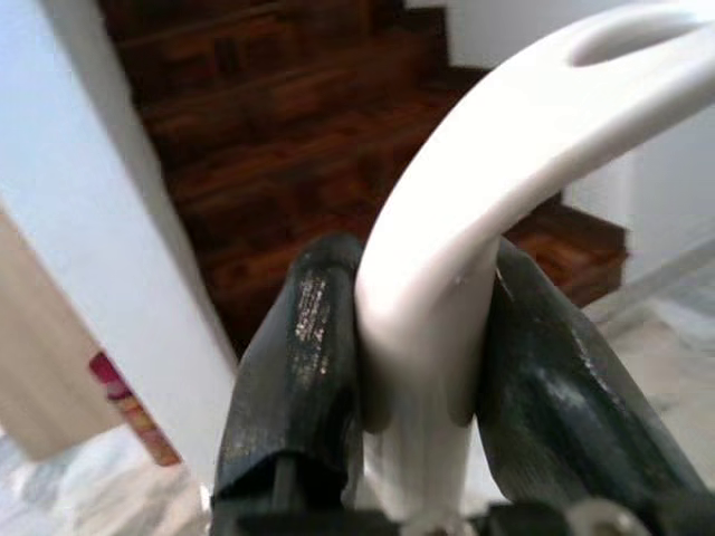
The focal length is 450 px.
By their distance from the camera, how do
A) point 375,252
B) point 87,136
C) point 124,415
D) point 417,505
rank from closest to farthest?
point 375,252
point 417,505
point 87,136
point 124,415

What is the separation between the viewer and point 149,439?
985 mm

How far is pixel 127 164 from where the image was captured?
1.918 ft

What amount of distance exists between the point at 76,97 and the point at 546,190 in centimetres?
57.3

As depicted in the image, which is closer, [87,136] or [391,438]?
[391,438]

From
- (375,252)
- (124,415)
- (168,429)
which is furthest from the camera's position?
(124,415)

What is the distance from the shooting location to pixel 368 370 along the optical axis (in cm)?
6.7

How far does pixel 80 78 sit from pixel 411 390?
0.592m

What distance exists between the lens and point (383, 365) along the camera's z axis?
65mm

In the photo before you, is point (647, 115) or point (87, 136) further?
point (87, 136)

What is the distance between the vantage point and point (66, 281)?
1.920 feet

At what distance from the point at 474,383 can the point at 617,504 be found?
3.9cm

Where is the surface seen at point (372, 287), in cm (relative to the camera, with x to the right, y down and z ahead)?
(0.2, 0.4, 6.2)

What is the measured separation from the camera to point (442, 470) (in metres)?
0.082

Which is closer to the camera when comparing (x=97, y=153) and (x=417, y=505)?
(x=417, y=505)

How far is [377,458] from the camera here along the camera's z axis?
80 millimetres

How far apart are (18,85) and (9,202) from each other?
0.134 meters

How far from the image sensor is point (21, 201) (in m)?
0.528

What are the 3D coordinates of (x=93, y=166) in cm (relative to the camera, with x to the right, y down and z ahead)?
(-31.8, -11.1, 54.0)

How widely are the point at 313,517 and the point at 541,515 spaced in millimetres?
36

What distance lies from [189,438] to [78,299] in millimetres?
312

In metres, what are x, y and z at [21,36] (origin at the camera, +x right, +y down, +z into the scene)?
(-0.345, -0.228, 0.465)

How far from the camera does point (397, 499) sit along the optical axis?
0.084 meters
